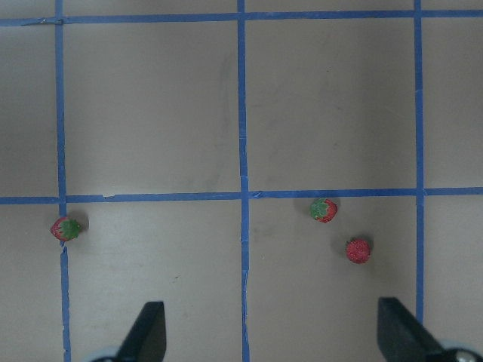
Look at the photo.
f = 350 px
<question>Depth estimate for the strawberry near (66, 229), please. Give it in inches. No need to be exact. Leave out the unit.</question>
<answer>17</answer>
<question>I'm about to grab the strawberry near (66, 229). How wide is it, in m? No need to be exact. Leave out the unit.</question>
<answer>0.03</answer>
